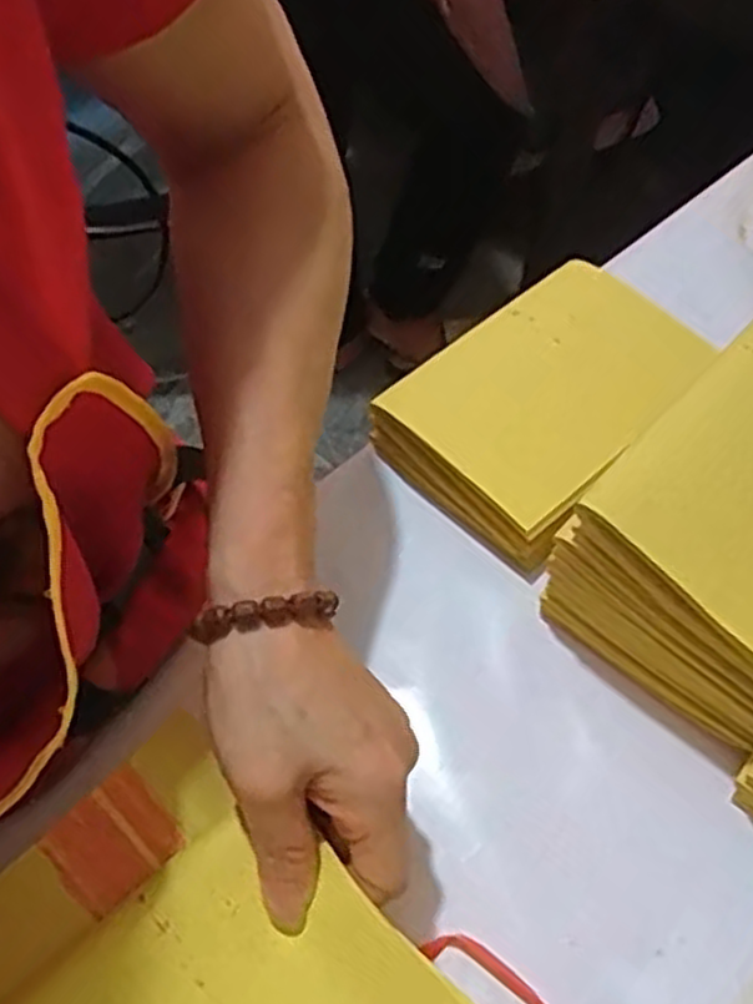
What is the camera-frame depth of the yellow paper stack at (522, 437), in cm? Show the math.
Edges: (627, 283), (439, 509)
Real size across the line of sight ≈ 15.7 cm
Size in the image = √((627 − 439)² + (509 − 283)²) = 294 px
Focal length ≈ 910 px
Depth = focal length × real size ÷ size in the image = 910 × 15.7 ÷ 294 = 48.6 cm
